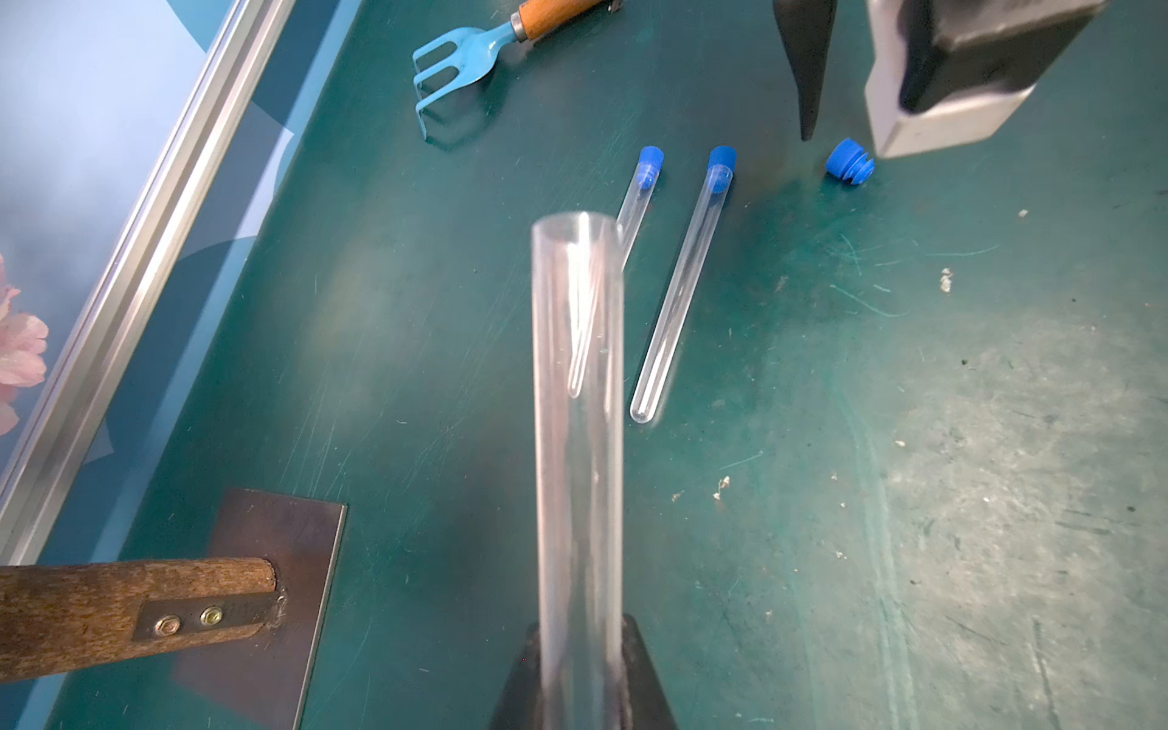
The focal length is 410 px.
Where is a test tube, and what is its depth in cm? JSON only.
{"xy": [719, 173], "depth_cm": 23.7}
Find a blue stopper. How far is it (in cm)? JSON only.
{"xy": [849, 163], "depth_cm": 21.4}
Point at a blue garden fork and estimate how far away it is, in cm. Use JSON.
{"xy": [480, 44], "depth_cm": 33.0}
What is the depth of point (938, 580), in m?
0.170
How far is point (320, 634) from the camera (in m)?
0.272
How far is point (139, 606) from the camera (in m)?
0.224
